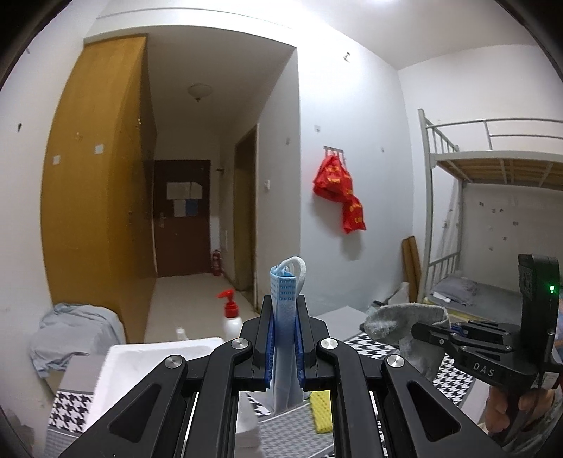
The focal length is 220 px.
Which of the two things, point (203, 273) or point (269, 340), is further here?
point (203, 273)

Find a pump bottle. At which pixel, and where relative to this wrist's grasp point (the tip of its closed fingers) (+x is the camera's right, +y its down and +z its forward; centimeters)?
(231, 317), offset (-9.7, 10.2, 25.5)

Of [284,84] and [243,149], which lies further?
[243,149]

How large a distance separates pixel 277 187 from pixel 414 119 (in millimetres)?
1951

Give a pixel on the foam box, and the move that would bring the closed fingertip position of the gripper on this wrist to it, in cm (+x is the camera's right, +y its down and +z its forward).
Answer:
[141,366], offset (-20.7, 14.3, 9.8)

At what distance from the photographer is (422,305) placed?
18.5cm

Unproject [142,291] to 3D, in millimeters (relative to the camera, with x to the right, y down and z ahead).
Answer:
(-1506, 500, 1931)

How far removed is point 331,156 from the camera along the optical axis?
1474 millimetres

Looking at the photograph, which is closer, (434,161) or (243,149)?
(434,161)

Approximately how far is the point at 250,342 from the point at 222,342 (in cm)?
24.2

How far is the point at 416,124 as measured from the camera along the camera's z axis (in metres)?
1.943

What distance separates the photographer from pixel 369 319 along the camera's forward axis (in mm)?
221

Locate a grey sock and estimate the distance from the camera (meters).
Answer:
(405, 326), 0.194 meters

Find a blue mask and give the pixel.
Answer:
(284, 317)

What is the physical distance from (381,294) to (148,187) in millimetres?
3368

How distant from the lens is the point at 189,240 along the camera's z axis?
3.579 meters

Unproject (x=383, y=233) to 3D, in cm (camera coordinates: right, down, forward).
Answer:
(96.4, -11.6, 194.3)

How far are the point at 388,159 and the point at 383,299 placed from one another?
4.776 ft

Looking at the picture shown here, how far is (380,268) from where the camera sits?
198.7 cm

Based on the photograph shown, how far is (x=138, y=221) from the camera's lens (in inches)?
79.74

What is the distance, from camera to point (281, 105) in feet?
5.242
